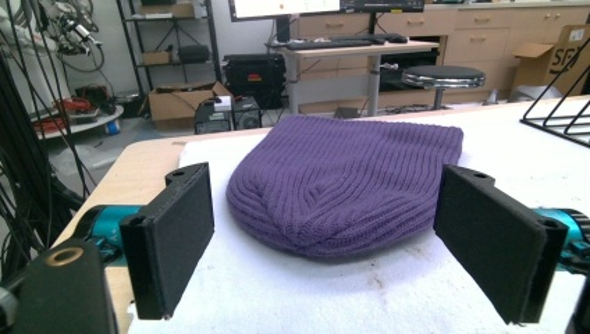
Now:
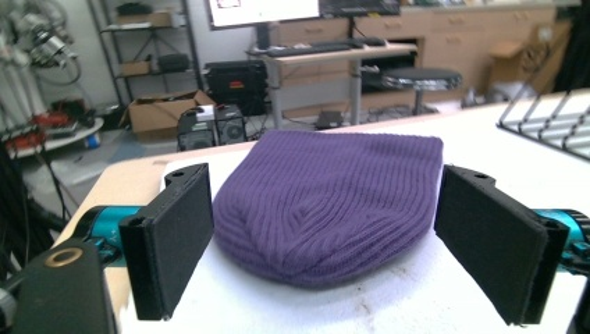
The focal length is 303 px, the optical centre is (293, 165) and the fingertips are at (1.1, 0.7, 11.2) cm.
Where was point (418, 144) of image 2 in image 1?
[437, 132]
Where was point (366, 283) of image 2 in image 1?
[380, 260]
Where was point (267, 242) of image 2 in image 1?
[283, 214]
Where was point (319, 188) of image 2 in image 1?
[335, 169]
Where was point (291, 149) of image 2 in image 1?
[308, 133]
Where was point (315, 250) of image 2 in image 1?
[330, 223]
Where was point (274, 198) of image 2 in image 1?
[291, 176]
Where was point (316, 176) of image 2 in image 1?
[333, 158]
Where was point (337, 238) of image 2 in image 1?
[353, 214]
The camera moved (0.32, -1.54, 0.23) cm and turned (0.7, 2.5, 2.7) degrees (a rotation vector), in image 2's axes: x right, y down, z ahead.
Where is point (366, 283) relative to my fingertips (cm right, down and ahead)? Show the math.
In image 1: (380, 260)
Lens distortion: small
Without the rotation = (380, 260) rotated by (-0.7, -2.5, -2.7) degrees = (371, 259)
Shift in y = 259 - 283 = -24 px
Pixels from centre = 259 - 165 = 94 px
Depth = (focal length × move down - pixels from centre × move ahead) / shift = (303 × (-1.54) - 94 × 0.23) / (-24) = (-466.62 - 21.62) / (-24) = -488.24 / (-24) = 20.3 cm
Right of the camera = (x - centre x) × depth / focal length = (366 - 293) × 20.3 / 303 = 4.9 cm
Down from the camera = (y - centre y) × depth / focal length = (283 - 165) × 20.3 / 303 = 7.9 cm
From the fingertips = (right, down, depth) - fingertips = (4.9, 7.9, 20.3) - (1.1, 0.7, 11.2) = (3.8, 7.2, 9.1) cm
Would the fingertips close on that exact spot? no
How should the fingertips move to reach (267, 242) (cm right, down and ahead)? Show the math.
In image 1: (283, 214)
Lens distortion: small
Without the rotation = (283, 214) rotated by (-0.7, -2.5, -2.7) degrees = (272, 219)
Shift in y = 219 - 242 = -23 px
Pixels from centre = 219 - 165 = 54 px
Depth = (focal length × move down - pixels from centre × move ahead) / shift = (303 × (-1.54) - 54 × 0.23) / (-23) = (-466.62 - 12.42) / (-23) = -479.04 / (-23) = 20.8 cm
Right of the camera = (x - centre x) × depth / focal length = (267 - 293) × 20.8 / 303 = -1.8 cm
Down from the camera = (y - centre y) × depth / focal length = (242 - 165) × 20.8 / 303 = 5.3 cm
From the fingertips = (right, down, depth) - fingertips = (-1.8, 5.3, 20.8) - (1.1, 0.7, 11.2) = (-2.9, 4.6, 9.6) cm
Would the fingertips close on that exact spot? no
